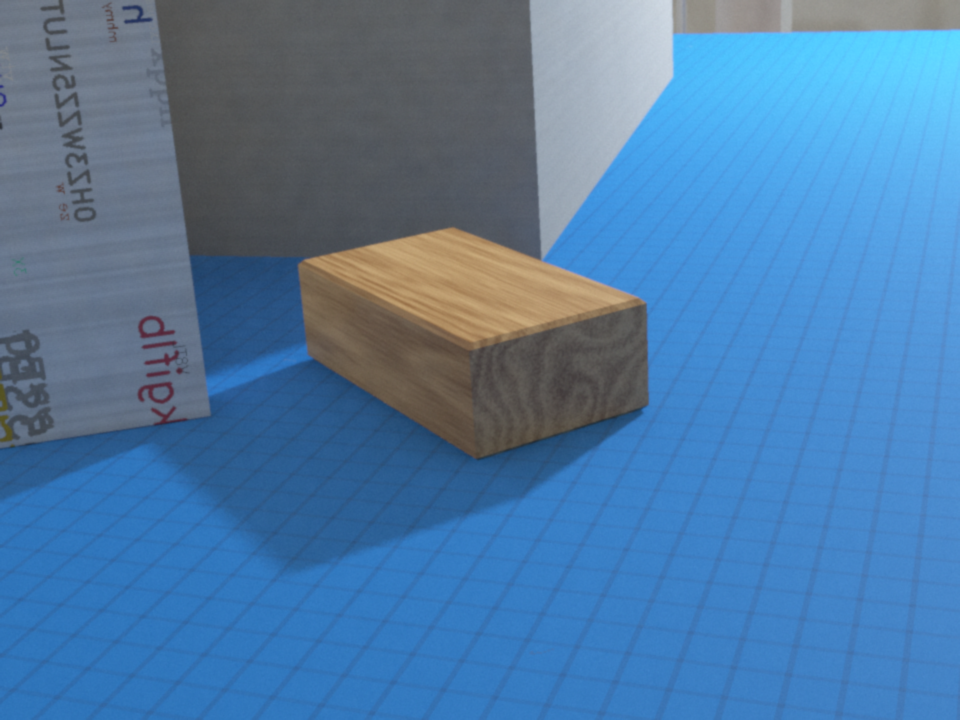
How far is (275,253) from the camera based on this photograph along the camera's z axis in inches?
22.03

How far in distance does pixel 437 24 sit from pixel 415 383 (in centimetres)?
17.9

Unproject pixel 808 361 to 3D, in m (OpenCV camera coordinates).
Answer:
(0.097, 0.000, 0.420)

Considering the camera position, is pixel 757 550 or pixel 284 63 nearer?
pixel 757 550

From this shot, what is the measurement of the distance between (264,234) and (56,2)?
0.204 m

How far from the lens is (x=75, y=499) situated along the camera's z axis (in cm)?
36.0

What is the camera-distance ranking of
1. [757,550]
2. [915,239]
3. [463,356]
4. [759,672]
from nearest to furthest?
[759,672] < [757,550] < [463,356] < [915,239]

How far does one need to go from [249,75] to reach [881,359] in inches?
10.21

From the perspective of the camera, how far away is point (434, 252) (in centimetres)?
43.5

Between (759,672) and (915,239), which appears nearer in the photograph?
(759,672)

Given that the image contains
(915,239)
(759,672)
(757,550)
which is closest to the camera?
(759,672)

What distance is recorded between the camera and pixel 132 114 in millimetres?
373

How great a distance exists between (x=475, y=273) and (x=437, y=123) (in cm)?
12.9

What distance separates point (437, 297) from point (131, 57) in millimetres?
102

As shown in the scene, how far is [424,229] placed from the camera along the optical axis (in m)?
0.540

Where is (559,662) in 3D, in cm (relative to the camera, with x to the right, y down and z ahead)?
(1.5, 5.9, 27.7)

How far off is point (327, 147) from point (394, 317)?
0.557 feet

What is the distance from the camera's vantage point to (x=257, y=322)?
48.5 centimetres

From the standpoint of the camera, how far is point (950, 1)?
3692mm

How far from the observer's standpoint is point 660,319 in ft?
1.519

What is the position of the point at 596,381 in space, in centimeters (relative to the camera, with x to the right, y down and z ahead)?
(3.1, 0.6, 38.0)

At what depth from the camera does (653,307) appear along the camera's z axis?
0.475 m
